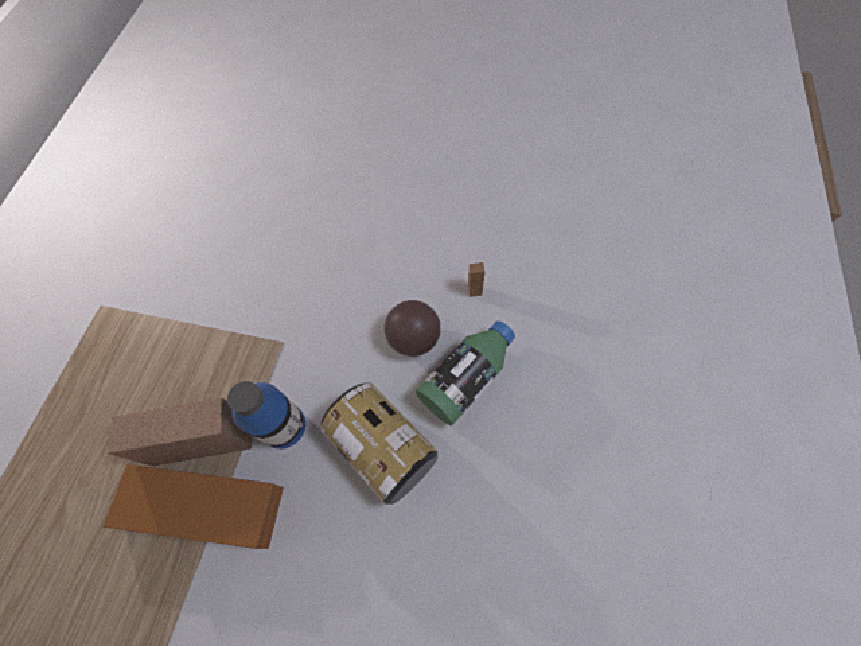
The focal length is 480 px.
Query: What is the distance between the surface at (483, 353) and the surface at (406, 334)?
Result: Roughly 9 cm.
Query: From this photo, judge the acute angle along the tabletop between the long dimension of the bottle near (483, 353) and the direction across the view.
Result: Roughly 48 deg.
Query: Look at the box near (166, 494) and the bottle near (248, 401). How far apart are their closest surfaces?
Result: Roughly 4 cm.
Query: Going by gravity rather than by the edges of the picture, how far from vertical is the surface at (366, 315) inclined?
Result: Roughly 90 deg.
